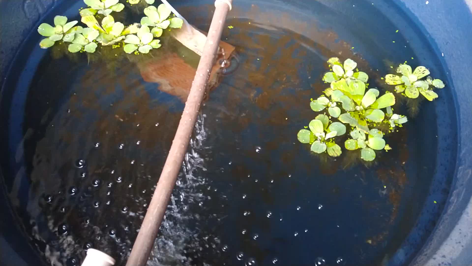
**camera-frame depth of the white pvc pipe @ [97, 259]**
46.9 cm

